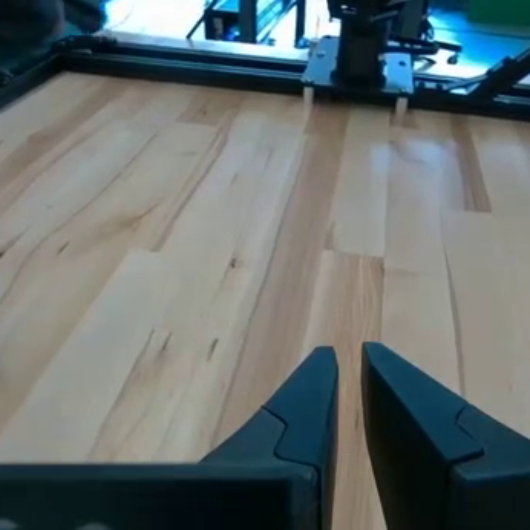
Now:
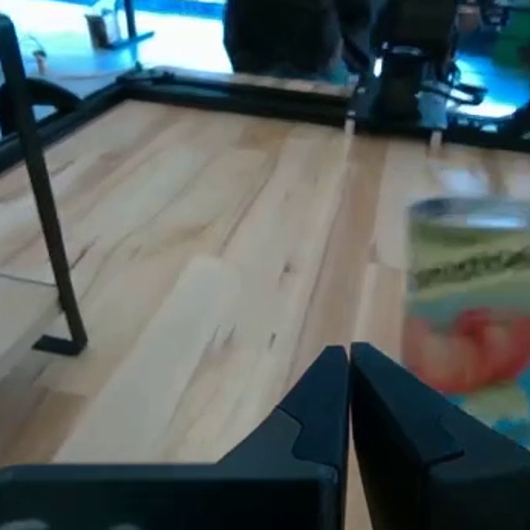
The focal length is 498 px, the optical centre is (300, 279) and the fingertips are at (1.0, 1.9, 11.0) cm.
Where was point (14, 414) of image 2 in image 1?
out of view
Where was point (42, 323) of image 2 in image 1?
out of view
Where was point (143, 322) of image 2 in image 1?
[63, 334]
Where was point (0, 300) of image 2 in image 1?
out of view
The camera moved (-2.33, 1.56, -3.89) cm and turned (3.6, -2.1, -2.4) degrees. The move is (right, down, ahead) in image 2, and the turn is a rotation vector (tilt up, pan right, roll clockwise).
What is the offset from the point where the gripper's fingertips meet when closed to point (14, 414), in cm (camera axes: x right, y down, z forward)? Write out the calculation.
In image 1: out of view, so can't triangulate
Estimated depth ≈ 26.3 cm
Right of the camera ≈ -15.3 cm
Down from the camera ≈ 7.2 cm
Offset = (right, down, depth) − fingertips = (-15.3, 7.2, 26.3) − (1.0, 1.9, 11.0) = (-16.3, 5.3, 15.3) cm
If I closed now, would that point be between the fingertips? no
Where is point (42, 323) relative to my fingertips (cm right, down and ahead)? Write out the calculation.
In image 1: out of view, so can't triangulate
Estimated depth ≈ 26.1 cm
Right of the camera ≈ -13.7 cm
Down from the camera ≈ 2.4 cm
Offset = (right, down, depth) − fingertips = (-13.7, 2.4, 26.1) − (1.0, 1.9, 11.0) = (-14.7, 0.5, 15.1) cm
If I closed now, would that point be between the fingertips? no
